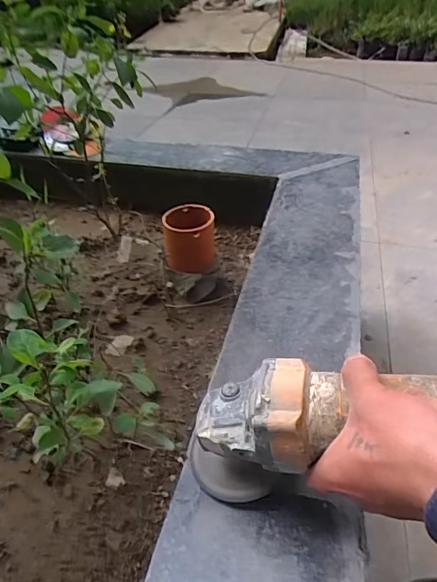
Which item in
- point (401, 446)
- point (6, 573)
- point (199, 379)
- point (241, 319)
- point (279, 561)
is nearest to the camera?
point (401, 446)

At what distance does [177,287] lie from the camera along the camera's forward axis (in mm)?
704

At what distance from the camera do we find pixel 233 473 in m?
0.37

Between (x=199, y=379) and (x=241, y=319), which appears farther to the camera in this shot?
(x=199, y=379)

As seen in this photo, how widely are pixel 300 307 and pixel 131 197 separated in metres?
0.55

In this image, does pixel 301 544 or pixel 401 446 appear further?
pixel 301 544

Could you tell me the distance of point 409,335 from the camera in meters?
1.09

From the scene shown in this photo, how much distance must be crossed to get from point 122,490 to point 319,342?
0.27 metres

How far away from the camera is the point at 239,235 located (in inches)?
36.02

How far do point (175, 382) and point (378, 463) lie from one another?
36.9 cm

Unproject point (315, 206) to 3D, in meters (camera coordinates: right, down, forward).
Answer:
(0.170, -0.149, 0.767)

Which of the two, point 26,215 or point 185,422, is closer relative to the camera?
point 185,422

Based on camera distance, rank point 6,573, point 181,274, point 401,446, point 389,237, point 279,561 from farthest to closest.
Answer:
point 389,237
point 181,274
point 6,573
point 279,561
point 401,446

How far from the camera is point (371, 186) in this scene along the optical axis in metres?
1.73

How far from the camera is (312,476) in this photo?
309 mm

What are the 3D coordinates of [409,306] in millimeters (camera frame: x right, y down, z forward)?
(507, 41, 1169)

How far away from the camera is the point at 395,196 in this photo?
5.413 feet

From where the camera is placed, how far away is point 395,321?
1.12 meters

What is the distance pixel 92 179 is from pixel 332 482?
0.67 m

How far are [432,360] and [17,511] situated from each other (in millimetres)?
913

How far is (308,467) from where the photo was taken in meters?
0.32

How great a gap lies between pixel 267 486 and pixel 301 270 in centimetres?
33.2

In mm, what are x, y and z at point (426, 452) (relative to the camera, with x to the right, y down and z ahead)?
(113, 88, 241)
